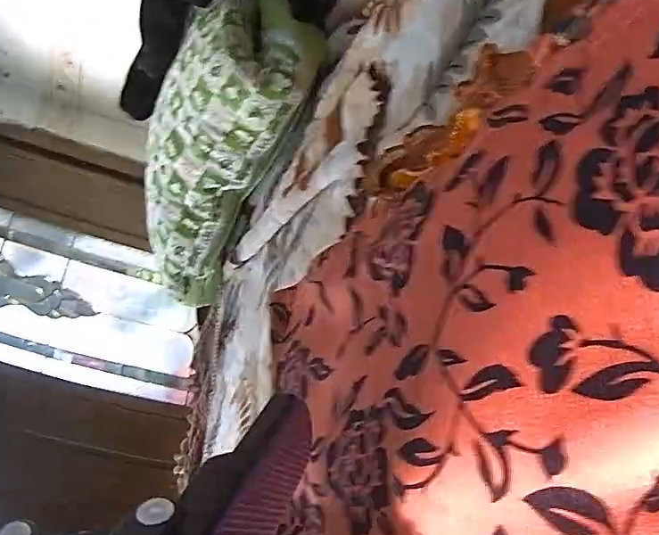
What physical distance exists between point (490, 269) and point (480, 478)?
8.7 cm

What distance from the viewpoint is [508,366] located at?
19.7 centimetres

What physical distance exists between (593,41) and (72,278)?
4.347 feet

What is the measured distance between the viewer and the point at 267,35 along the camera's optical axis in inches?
24.87

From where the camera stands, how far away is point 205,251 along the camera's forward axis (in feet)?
2.70

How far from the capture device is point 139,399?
1.23 m

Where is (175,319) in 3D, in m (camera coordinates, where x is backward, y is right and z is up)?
(-1.361, -0.399, -0.131)

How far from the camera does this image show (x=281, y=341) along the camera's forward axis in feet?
1.54

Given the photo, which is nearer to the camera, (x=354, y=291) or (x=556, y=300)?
(x=556, y=300)

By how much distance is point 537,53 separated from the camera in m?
0.25

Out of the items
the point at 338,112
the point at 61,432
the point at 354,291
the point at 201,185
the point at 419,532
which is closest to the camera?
the point at 419,532

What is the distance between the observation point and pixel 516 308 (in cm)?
20.2

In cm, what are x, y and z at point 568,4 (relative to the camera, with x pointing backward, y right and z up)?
(-25.6, 12.4, 14.7)

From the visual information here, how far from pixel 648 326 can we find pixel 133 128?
149.3 centimetres

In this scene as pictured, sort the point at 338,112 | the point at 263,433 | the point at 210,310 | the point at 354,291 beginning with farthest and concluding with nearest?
the point at 210,310, the point at 338,112, the point at 354,291, the point at 263,433

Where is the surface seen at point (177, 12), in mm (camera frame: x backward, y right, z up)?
(-735, -247, 365)

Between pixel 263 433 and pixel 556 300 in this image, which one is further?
pixel 556 300

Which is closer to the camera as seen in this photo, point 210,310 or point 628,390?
point 628,390

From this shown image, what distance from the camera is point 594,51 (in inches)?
7.67

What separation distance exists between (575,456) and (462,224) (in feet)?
0.42

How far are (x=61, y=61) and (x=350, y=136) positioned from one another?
1.07 metres

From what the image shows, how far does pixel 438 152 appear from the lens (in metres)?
0.33

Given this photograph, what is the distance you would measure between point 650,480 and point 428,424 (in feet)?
0.38
